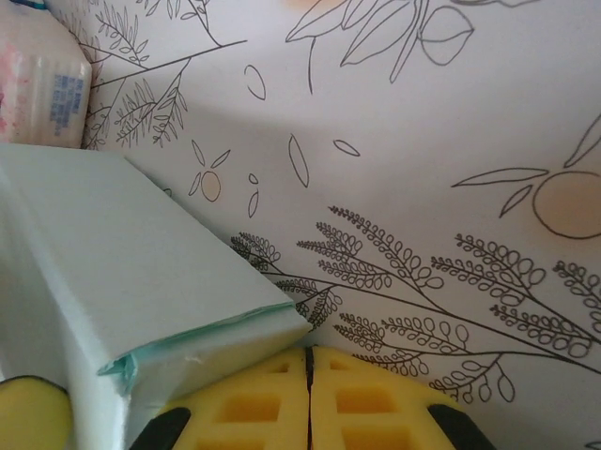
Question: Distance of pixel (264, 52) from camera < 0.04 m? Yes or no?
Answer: No

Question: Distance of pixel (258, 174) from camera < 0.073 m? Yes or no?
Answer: No

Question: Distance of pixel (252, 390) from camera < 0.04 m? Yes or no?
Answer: No

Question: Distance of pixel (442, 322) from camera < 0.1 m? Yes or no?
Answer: Yes

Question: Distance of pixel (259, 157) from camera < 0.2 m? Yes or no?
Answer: Yes

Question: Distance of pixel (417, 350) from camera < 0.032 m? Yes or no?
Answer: No

